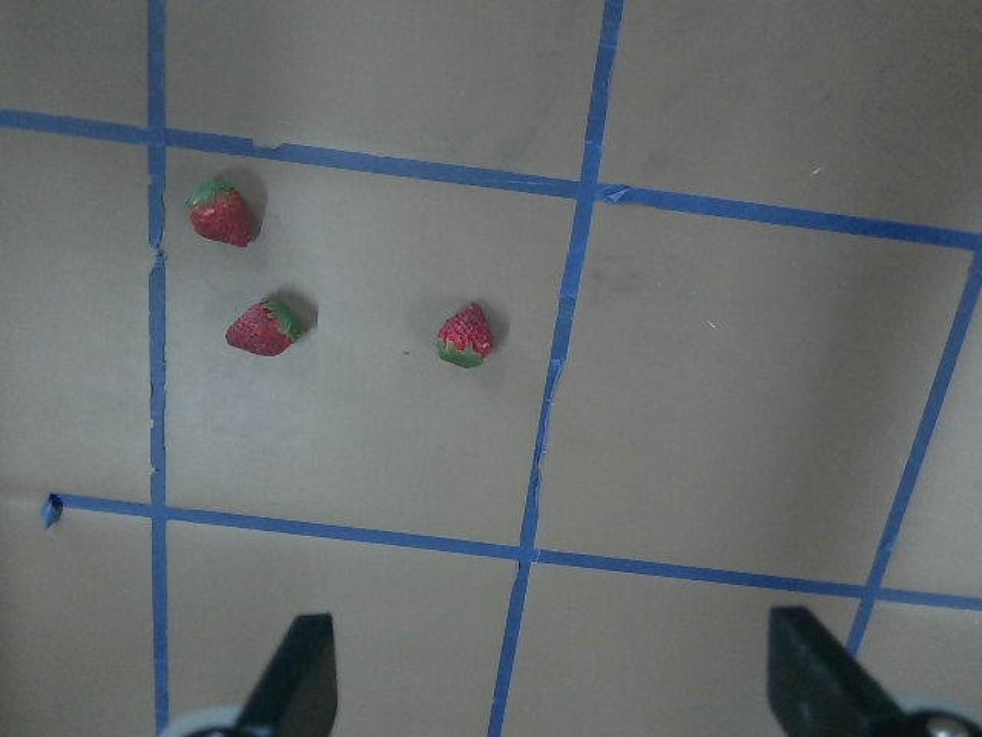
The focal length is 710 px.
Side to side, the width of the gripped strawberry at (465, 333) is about 3.2 centimeters.
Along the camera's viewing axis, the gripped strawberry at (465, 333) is 39.9 centimeters out.
